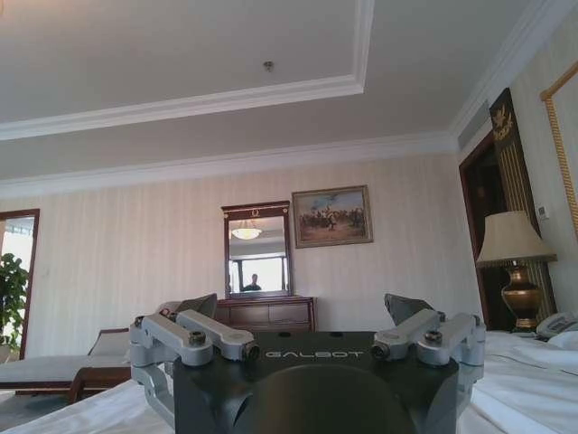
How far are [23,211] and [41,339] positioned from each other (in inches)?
59.22

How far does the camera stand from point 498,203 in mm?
3177

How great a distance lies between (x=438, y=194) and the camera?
11.437 feet

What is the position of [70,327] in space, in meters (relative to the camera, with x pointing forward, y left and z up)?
(3.726, 2.276, -1.155)

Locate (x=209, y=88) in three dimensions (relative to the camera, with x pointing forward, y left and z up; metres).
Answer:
(2.837, 0.604, 1.054)

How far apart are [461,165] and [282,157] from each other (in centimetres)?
178.1

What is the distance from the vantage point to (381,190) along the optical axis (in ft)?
11.744

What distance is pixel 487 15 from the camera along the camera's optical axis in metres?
2.108

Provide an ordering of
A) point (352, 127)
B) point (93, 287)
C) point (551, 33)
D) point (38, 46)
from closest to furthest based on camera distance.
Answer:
point (551, 33) → point (38, 46) → point (352, 127) → point (93, 287)

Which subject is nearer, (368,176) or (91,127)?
(91,127)

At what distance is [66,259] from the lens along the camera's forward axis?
390.5 cm

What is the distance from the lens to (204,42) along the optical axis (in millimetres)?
2358

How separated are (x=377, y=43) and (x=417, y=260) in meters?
2.000

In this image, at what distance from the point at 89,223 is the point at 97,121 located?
1.378m

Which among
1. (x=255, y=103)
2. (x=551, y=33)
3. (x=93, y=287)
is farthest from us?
(x=93, y=287)

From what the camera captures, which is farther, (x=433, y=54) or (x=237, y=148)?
(x=237, y=148)

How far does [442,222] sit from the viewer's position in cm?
342.1

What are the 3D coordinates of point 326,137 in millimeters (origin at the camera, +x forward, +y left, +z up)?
(3588, -420, 824)

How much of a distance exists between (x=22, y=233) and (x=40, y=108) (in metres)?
2.002

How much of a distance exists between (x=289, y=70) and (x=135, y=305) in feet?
9.070

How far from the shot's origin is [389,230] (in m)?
3.483

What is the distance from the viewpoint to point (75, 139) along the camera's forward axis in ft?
10.762

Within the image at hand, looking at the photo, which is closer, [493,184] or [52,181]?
[493,184]
